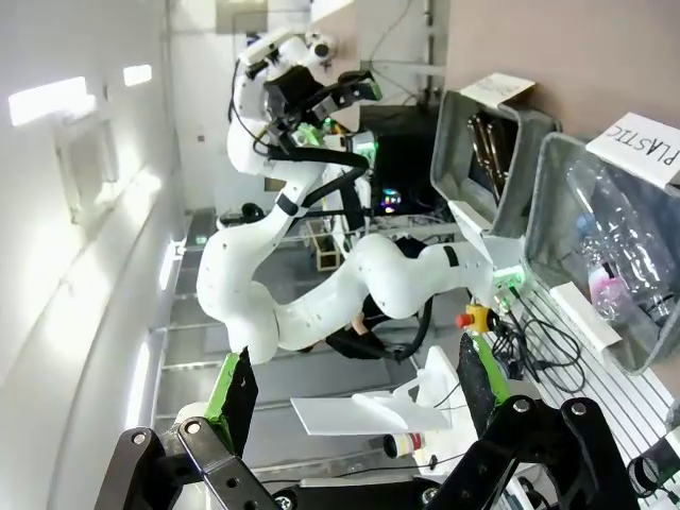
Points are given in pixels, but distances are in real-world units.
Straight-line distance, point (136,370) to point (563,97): 3.45 metres.
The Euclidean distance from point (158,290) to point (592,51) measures 4.29 metres.
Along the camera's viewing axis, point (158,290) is 3.94 metres out.
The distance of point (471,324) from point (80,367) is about 2.28 metres.
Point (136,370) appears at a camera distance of 2.95 metres.
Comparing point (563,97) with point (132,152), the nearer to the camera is point (563,97).
